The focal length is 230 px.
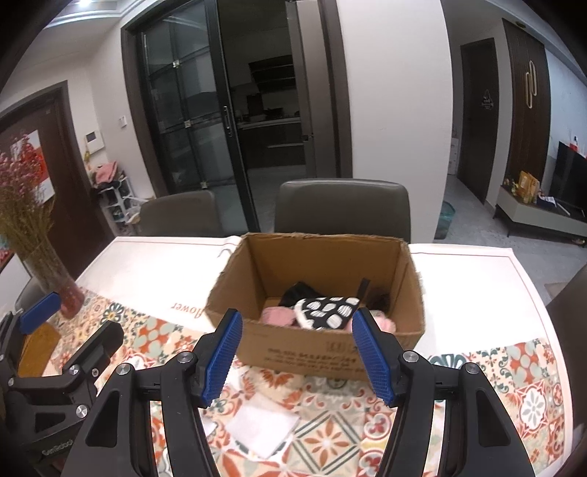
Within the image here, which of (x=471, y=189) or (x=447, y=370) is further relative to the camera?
(x=471, y=189)

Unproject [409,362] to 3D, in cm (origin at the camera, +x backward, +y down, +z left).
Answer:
(-7.0, 4.1, -4.2)

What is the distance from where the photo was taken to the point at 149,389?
59mm

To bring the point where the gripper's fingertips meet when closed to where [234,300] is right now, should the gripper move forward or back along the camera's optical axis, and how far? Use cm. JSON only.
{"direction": "forward", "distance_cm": 16.7}

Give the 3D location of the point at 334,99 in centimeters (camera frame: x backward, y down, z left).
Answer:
(-101.8, -83.6, -20.3)

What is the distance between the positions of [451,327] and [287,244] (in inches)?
12.56

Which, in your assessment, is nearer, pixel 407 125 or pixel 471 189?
pixel 407 125

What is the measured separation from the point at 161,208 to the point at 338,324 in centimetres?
71.3

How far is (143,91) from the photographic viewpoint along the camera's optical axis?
3.592 ft

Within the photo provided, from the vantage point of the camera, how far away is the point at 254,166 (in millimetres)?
3303

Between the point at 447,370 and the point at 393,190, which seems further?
the point at 393,190

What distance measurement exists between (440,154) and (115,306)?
1582 mm

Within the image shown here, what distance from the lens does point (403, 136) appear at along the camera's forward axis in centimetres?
101.9

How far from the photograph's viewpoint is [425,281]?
0.409m

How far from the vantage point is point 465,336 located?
293 millimetres

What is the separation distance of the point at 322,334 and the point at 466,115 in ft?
11.582

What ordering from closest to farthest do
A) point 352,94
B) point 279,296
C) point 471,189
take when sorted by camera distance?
point 279,296
point 352,94
point 471,189

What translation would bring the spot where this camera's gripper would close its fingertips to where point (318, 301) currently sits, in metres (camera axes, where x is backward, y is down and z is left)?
(-0.187, 0.032, -0.029)

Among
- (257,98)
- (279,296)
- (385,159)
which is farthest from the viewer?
(257,98)

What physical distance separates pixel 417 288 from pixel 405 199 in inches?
15.45

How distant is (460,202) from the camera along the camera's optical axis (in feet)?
6.768

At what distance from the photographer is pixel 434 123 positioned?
2.989 ft

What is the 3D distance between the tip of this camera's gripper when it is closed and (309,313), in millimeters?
152

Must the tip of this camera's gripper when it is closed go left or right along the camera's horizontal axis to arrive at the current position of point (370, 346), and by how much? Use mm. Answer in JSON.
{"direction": "right", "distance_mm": 31}

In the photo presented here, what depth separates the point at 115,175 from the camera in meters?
1.408

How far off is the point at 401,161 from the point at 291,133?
224.4cm

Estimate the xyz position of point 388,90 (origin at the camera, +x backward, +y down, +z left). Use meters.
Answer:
(-0.874, -0.837, -0.472)
